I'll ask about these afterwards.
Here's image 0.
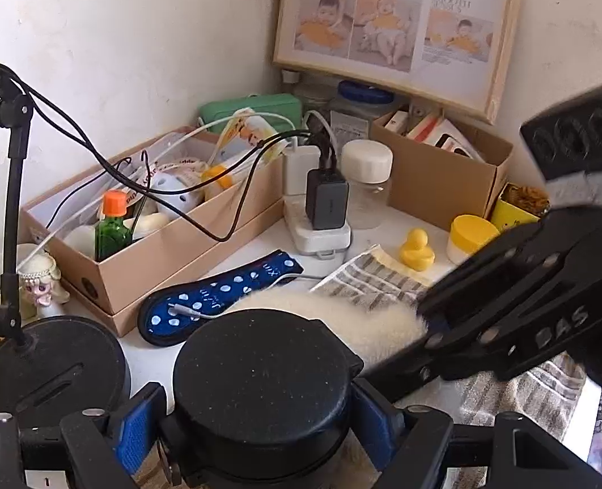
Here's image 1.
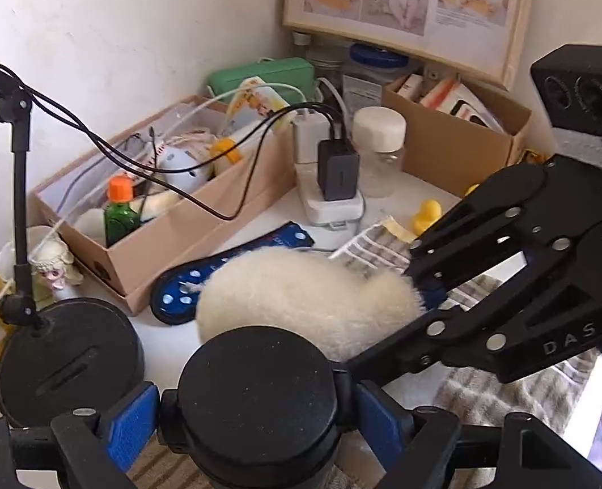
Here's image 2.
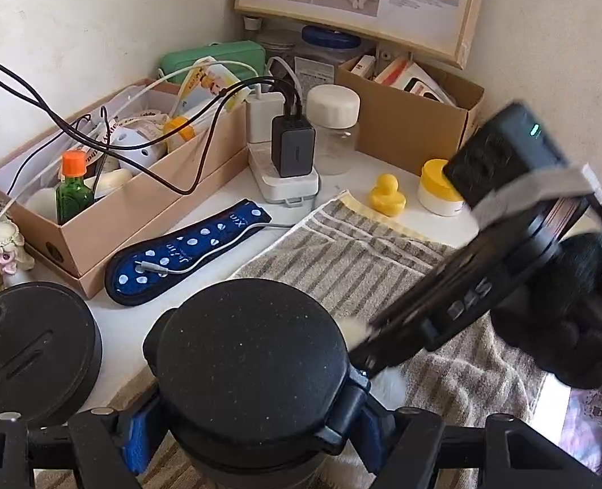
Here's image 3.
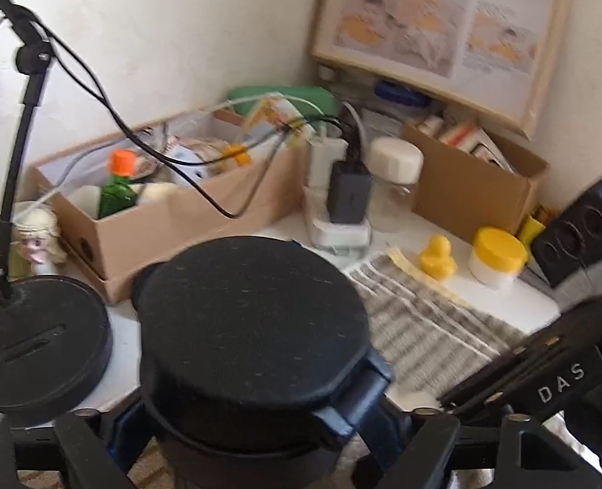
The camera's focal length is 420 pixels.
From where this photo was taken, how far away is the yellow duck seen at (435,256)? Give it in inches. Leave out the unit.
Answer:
18.3
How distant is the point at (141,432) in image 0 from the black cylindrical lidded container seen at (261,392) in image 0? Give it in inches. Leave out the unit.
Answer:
1.4
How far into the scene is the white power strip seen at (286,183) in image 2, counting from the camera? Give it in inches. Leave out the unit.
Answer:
19.3
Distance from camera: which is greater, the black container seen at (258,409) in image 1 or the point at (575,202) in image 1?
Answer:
point at (575,202) in image 1
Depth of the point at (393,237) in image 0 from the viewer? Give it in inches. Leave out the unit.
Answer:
21.8
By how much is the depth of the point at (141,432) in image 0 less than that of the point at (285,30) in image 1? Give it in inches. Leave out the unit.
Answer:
22.3
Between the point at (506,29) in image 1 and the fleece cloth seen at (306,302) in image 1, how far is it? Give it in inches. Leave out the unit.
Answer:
19.4
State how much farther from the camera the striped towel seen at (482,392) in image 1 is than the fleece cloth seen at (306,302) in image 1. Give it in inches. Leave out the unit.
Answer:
6.7
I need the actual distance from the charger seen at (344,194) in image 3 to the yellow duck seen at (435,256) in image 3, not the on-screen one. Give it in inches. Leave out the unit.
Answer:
4.9
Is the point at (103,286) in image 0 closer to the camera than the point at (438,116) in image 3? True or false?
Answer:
True
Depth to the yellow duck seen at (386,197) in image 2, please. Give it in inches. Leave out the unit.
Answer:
19.5
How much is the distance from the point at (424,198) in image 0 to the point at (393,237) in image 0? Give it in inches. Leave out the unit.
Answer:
3.0
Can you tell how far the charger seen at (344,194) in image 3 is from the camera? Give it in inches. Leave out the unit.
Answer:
18.2
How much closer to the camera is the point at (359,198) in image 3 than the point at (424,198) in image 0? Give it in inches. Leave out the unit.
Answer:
4.1
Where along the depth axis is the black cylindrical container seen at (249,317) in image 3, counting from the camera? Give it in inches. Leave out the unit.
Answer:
3.5
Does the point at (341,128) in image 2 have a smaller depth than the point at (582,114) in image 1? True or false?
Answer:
False
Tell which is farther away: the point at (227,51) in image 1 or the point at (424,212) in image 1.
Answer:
point at (227,51) in image 1
